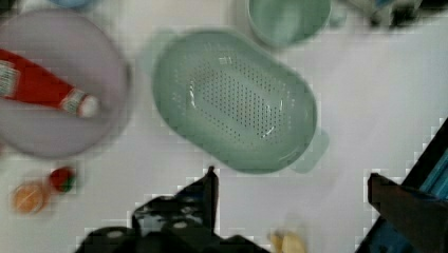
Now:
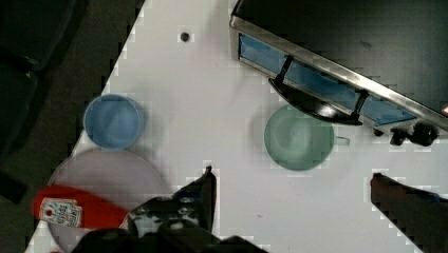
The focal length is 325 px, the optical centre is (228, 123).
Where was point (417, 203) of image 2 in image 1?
on the gripper
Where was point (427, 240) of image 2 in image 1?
on the gripper
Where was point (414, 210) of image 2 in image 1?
on the gripper
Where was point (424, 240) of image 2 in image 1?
on the gripper
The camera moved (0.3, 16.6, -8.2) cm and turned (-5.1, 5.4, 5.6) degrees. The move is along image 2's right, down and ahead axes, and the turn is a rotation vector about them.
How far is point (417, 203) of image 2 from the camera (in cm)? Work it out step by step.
In image 1: it moves with the camera, so can't triangulate
Depth ≈ 13.2 cm
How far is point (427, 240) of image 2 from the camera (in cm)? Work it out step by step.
In image 1: it moves with the camera, so can't triangulate
Depth ≈ 12.5 cm
